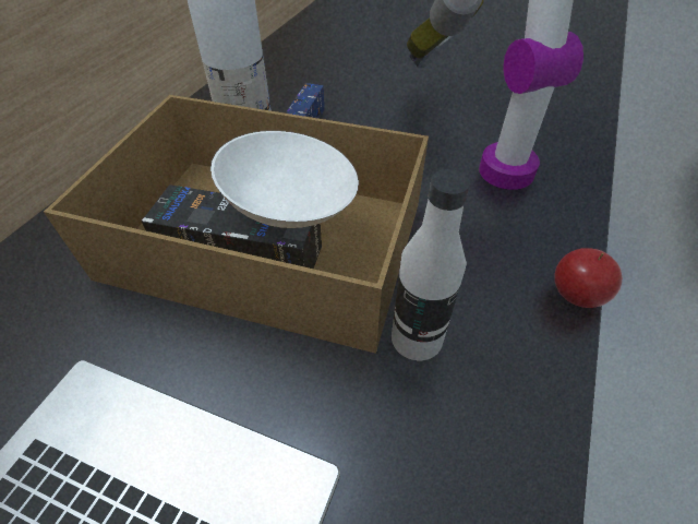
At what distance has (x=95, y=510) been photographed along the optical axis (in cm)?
39.6

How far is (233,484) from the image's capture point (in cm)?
41.1

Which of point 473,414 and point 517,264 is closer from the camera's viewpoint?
point 473,414

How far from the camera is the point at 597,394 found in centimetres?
122.1

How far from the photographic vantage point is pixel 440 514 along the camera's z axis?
40.5cm

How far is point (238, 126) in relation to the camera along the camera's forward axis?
654 millimetres

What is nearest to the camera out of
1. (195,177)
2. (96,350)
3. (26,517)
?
(26,517)

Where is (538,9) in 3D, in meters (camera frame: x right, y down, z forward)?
(0.227, -0.303, 0.539)

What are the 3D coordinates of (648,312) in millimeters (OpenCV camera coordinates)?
(930, 158, 1396)

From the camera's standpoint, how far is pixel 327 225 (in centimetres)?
64.3

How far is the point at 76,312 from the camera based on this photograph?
54.9 centimetres

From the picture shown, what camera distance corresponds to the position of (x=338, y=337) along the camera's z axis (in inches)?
20.08

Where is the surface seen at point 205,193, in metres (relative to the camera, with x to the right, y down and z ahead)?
(-0.185, -0.088, 0.580)

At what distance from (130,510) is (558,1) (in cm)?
69.5

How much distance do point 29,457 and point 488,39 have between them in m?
1.131

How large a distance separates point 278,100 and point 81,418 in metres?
0.645

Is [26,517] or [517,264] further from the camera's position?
[517,264]

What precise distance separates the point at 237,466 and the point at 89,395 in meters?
0.179

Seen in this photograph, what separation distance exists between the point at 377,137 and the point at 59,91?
62.4cm

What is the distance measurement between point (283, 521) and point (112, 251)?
1.116 feet

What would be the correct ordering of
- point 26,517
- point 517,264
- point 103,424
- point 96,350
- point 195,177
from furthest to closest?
point 195,177 → point 517,264 → point 96,350 → point 103,424 → point 26,517

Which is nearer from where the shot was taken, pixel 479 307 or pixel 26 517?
pixel 26 517

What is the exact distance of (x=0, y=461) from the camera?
42.4 cm
